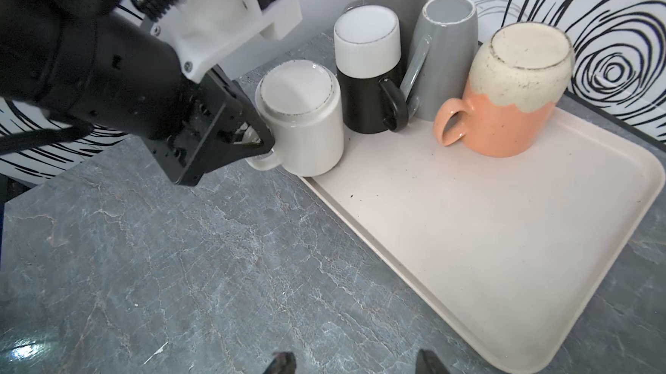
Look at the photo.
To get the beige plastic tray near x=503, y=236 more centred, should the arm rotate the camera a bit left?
no

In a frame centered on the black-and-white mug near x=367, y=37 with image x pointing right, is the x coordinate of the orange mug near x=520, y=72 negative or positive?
positive

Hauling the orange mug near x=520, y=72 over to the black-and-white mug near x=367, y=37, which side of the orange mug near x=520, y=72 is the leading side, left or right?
left

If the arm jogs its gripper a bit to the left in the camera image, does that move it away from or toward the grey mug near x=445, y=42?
away from

